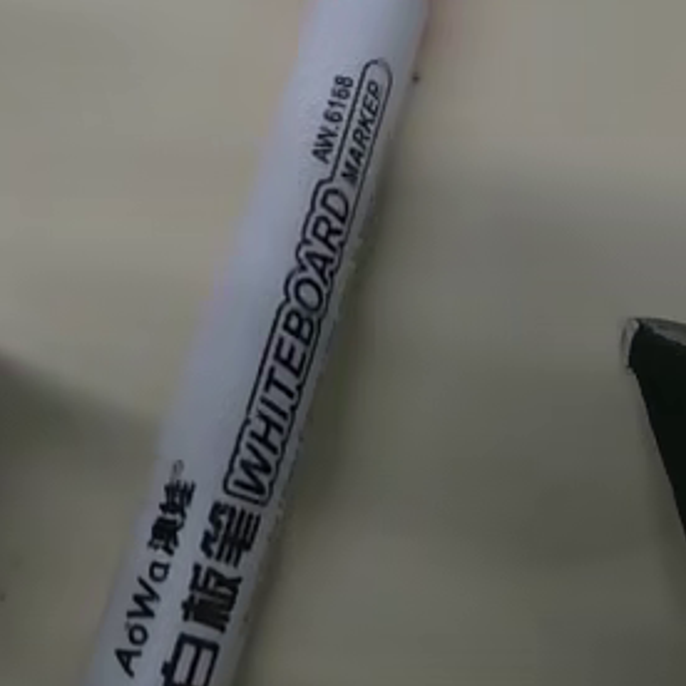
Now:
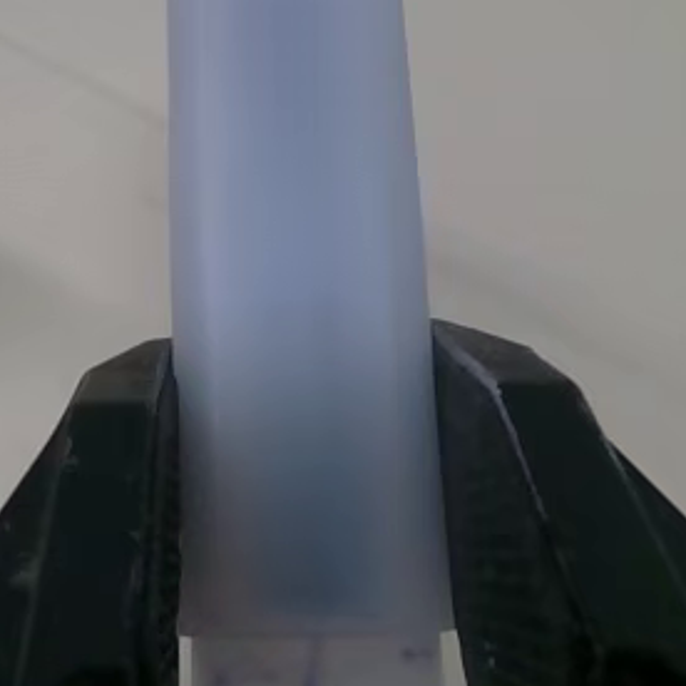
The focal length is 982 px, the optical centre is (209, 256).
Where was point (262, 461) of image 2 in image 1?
moved
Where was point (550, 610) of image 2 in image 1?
on the gripper
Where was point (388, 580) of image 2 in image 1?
moved
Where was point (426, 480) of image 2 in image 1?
moved
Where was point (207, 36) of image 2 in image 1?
moved
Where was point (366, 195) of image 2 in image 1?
moved
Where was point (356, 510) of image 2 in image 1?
moved
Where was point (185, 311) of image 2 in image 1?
moved
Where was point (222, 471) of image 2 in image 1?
moved
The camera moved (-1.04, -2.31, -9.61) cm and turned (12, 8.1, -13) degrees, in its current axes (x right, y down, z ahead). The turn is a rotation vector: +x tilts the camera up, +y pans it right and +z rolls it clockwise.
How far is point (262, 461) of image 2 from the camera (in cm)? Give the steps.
Same point in image 1: it moved, so can't triangulate
Estimated depth ~ 8.5 cm
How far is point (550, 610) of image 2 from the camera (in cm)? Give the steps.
Same point in image 1: it moves with the camera, so can't triangulate
Estimated depth ~ 6.2 cm
